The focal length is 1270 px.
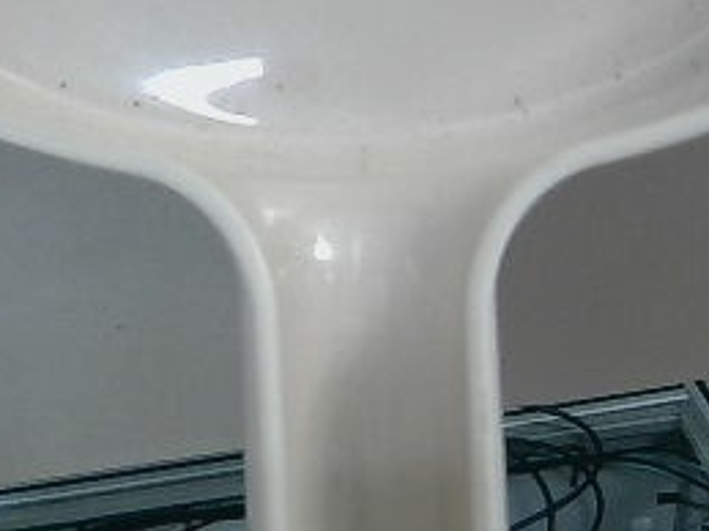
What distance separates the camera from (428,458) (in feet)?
0.488

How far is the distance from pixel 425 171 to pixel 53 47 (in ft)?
0.251

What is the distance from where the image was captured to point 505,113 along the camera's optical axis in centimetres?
21.2

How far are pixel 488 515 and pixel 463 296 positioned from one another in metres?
0.026

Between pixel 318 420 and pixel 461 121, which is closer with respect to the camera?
pixel 318 420

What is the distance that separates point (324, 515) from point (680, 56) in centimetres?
10.6

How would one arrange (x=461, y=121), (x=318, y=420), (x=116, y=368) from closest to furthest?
(x=318, y=420)
(x=461, y=121)
(x=116, y=368)

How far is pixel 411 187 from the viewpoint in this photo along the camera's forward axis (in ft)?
0.525

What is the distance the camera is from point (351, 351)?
0.498 ft

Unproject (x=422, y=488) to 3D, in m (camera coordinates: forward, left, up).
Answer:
(0.149, -0.008, -0.026)

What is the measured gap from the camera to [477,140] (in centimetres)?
19.0

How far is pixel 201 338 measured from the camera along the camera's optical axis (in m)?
0.555

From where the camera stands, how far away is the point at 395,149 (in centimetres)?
18.9

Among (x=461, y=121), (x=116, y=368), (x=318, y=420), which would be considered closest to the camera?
(x=318, y=420)

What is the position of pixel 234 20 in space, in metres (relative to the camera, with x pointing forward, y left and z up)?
(0.213, 0.020, 0.041)

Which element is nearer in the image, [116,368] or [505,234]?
[505,234]

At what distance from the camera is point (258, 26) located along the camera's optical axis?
0.213 meters

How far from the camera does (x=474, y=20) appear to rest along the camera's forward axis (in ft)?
0.709

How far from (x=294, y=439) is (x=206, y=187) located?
3.1 cm

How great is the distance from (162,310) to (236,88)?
13.57 inches

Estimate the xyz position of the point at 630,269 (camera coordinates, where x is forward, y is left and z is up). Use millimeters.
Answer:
(581, -124, -2)
